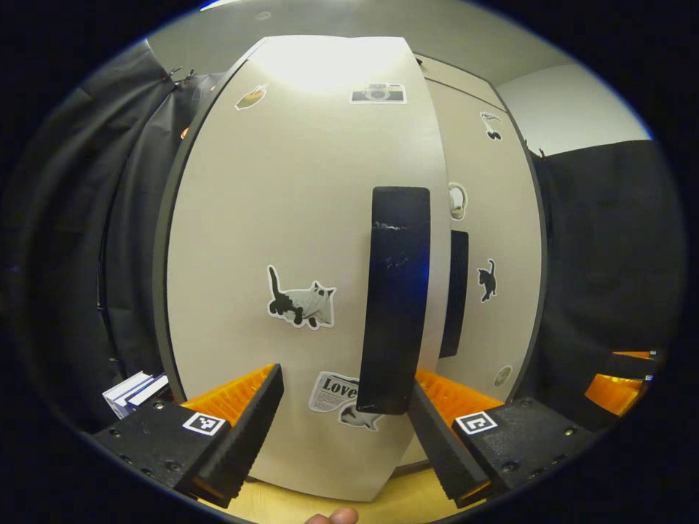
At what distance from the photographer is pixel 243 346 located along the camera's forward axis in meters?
0.142

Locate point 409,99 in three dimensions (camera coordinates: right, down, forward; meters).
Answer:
(0.049, -0.146, 0.136)

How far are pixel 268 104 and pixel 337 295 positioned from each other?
0.632 ft

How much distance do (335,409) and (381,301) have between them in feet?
0.328

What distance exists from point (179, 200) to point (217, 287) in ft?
0.324

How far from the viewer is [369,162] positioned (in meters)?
0.137

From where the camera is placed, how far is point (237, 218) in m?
0.146

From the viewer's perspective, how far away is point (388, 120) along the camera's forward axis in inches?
5.41

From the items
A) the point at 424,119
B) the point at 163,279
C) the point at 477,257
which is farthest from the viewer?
the point at 477,257

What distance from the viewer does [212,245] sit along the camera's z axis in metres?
0.148

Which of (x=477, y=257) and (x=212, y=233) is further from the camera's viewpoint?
(x=477, y=257)

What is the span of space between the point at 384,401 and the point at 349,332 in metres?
0.052

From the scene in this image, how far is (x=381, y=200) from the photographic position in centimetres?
11.1

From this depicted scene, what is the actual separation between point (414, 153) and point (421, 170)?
1.6 centimetres

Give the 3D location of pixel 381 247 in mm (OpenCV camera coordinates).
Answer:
(15, -8, 111)

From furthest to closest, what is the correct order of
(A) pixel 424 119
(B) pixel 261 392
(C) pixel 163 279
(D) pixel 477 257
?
(D) pixel 477 257, (C) pixel 163 279, (A) pixel 424 119, (B) pixel 261 392

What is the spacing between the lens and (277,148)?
0.479ft

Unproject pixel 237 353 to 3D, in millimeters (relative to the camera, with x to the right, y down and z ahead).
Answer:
(-80, 75, 142)

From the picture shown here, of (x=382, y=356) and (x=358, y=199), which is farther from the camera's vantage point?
(x=358, y=199)

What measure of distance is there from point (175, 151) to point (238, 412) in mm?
720

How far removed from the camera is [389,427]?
0.406 ft

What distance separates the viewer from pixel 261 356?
14.0cm

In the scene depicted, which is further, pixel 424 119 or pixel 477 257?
pixel 477 257
